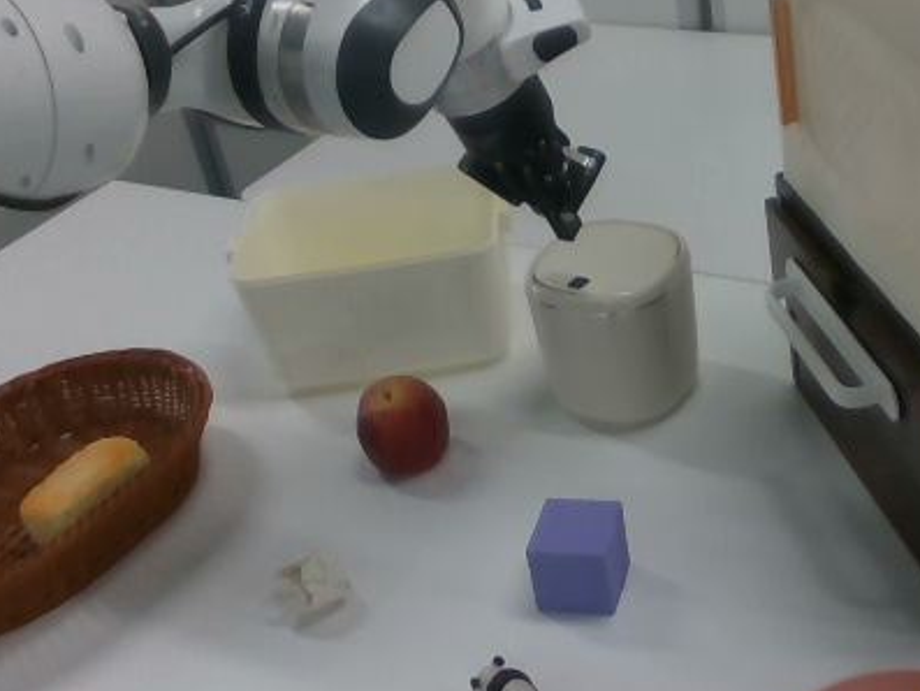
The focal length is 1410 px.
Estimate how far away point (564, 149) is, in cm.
104.8
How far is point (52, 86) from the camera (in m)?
0.652
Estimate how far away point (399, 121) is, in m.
0.876
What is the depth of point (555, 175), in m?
1.065
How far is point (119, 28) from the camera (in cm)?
68.7
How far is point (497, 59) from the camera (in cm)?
95.6
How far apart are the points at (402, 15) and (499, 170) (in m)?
0.230
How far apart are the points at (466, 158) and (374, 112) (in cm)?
24.0
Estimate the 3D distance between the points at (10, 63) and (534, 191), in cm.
49.1
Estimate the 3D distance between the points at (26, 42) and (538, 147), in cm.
44.5
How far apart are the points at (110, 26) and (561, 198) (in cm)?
45.8
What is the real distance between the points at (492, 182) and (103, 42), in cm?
45.4
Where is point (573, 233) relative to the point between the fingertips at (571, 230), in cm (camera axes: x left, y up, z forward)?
-0.3, -0.3, -1.3
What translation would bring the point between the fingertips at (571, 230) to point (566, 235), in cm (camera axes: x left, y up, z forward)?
0.3, -0.5, -1.4
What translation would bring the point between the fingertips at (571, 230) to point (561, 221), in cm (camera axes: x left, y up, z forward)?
0.6, 0.5, -2.5
